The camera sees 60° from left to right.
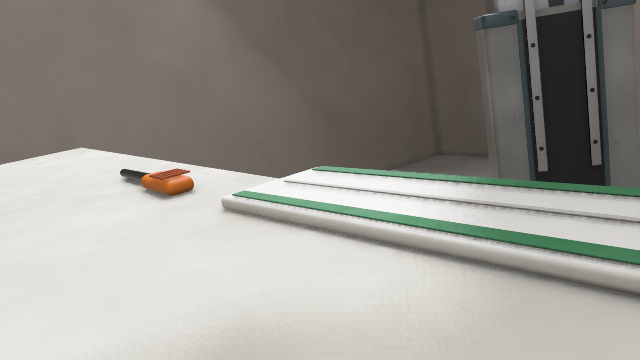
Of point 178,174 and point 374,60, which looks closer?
point 178,174

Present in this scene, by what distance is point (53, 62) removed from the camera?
2.877m

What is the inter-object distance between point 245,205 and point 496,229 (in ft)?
0.791

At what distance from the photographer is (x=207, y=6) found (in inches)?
130.78

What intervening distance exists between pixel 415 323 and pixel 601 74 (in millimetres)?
505

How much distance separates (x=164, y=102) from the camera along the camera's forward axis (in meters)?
3.222

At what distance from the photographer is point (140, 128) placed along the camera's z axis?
10.356 feet

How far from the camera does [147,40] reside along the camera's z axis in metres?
3.139

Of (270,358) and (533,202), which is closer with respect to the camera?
(270,358)

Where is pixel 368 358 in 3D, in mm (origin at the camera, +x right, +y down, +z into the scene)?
(20, 73, 227)

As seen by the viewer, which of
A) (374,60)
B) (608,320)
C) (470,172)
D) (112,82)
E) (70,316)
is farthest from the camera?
(374,60)

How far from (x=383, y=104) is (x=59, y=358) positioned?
156.87 inches

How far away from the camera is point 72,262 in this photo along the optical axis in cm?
43.2

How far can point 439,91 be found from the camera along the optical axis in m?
4.362

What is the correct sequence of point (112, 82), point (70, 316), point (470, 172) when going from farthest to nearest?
point (470, 172), point (112, 82), point (70, 316)

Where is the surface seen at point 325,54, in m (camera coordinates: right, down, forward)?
(0.038, -0.859, 3.828)

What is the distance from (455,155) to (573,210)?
4.177m

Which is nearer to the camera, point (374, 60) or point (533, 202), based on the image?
point (533, 202)

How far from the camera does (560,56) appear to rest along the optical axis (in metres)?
0.635

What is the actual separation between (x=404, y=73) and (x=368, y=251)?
13.261 feet

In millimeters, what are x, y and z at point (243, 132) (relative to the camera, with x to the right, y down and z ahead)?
(-482, -299, 3524)

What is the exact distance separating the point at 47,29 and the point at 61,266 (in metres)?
2.826

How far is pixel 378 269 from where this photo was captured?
12.51 inches
